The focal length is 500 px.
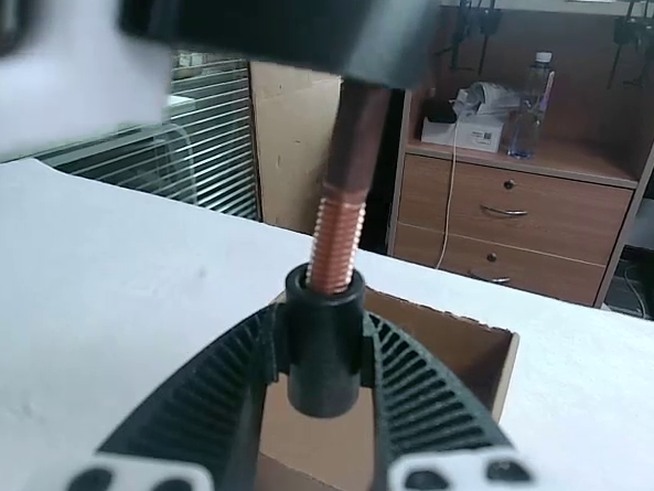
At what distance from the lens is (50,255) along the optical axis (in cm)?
49.2

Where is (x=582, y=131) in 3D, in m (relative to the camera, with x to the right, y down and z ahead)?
(0.832, -0.370, 1.605)

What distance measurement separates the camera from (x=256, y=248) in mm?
544

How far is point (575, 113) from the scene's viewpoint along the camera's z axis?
5.197ft

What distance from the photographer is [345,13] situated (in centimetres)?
7.6

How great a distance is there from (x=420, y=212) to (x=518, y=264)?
34.7 cm

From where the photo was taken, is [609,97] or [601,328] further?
[609,97]

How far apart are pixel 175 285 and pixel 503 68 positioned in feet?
4.757

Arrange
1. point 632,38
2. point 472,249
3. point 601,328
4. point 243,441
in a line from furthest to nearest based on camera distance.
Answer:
point 472,249 → point 632,38 → point 601,328 → point 243,441

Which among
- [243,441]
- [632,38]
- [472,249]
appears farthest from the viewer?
[472,249]

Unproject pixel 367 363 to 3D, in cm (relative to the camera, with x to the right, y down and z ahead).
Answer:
(1.1, 3.1, 13.1)

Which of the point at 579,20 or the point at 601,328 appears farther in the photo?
the point at 579,20

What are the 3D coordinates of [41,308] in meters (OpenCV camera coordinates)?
(-0.234, 0.051, 0.414)

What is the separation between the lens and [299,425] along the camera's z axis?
321mm

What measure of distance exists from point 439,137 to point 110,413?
1.428 meters

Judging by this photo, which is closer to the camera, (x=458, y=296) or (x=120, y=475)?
(x=120, y=475)

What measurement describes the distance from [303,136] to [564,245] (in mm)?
972

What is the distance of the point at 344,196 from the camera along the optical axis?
11.7 centimetres

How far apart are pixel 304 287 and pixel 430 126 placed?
153.3 cm

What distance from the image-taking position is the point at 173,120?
1.242m

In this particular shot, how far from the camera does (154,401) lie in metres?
0.096

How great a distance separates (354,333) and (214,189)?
53.37 inches

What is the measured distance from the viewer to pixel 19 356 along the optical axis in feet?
1.179
